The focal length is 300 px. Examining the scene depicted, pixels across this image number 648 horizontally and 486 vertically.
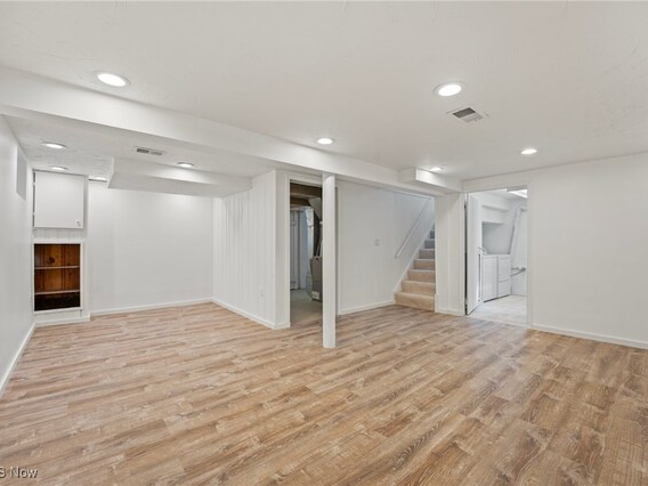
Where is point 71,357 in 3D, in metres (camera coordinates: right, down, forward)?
(-2.86, 1.31, 3.53)

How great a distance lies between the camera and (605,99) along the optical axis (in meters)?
2.20

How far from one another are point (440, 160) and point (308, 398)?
335 cm

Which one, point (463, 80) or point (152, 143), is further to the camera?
point (152, 143)

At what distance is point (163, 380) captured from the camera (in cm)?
289

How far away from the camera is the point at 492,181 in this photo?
4.90 meters

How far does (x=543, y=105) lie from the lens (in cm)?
233

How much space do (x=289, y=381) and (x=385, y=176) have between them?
10.1ft

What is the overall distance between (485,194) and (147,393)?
23.6ft

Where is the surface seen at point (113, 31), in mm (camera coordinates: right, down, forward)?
(-1114, -1128, 1637)

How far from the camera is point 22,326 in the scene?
3794 millimetres

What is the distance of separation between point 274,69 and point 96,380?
321 cm

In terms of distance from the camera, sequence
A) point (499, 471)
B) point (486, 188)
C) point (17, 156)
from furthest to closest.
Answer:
point (486, 188), point (17, 156), point (499, 471)

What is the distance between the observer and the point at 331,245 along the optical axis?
3703mm

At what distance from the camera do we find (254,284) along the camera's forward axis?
498 centimetres

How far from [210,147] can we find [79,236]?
152 inches

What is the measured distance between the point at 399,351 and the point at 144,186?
4652 mm

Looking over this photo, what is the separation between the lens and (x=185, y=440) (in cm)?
198

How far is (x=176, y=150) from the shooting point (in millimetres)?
3603

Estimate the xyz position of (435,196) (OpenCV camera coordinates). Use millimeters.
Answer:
(2216, -913, 5729)

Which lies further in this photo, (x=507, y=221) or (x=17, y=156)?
(x=507, y=221)

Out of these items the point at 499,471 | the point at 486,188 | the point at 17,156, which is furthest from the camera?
the point at 486,188

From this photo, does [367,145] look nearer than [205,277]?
Yes
